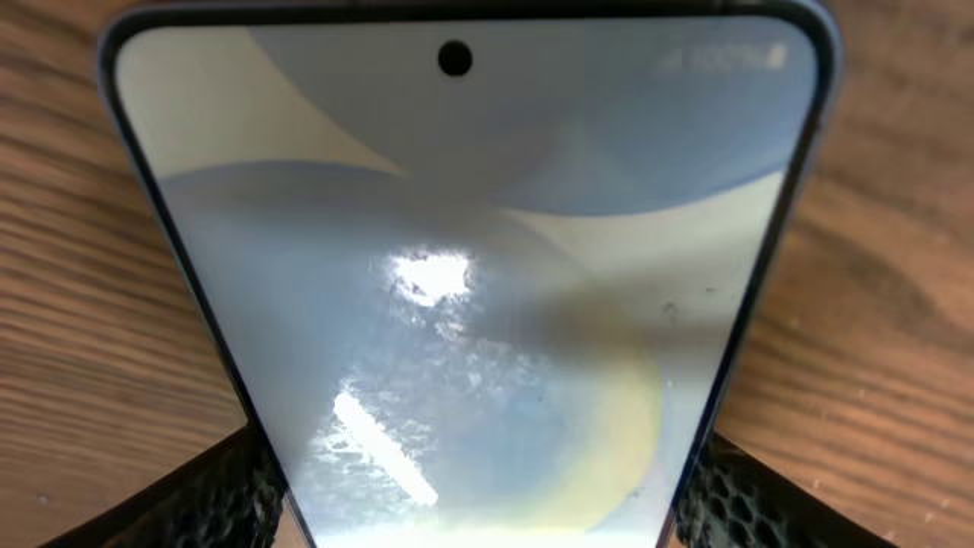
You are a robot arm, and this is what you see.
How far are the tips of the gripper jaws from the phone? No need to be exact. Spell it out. Six centimetres.
